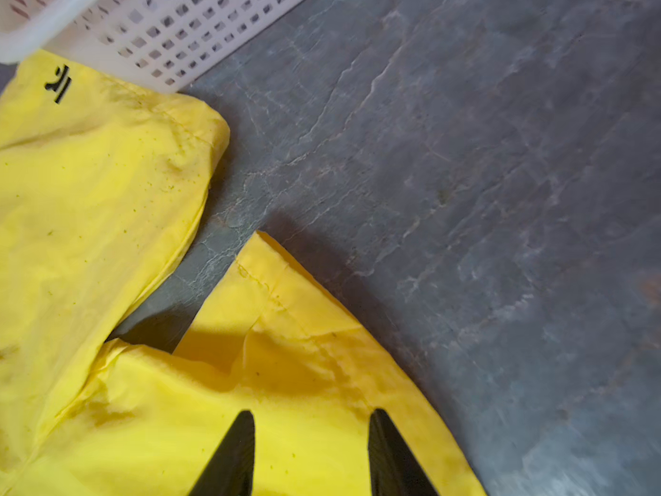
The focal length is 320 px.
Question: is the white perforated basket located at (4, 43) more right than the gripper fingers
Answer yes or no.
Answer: no

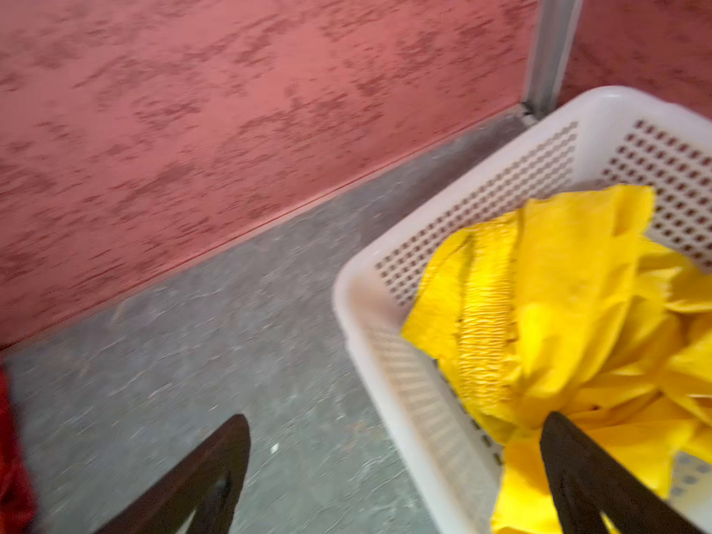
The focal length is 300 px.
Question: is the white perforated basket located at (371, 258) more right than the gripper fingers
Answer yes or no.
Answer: no

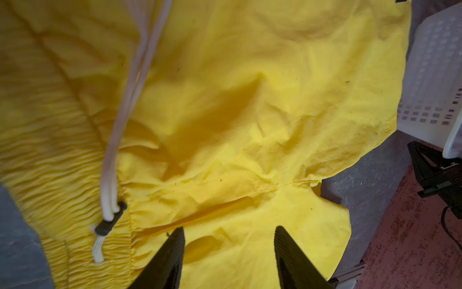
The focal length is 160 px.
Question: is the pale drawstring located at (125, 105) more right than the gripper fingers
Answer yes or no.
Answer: no

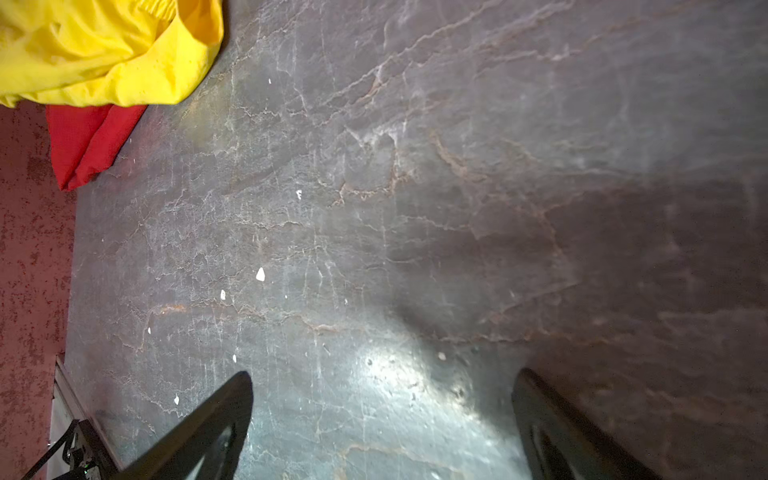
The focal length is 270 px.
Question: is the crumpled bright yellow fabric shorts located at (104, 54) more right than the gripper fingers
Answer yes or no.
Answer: no

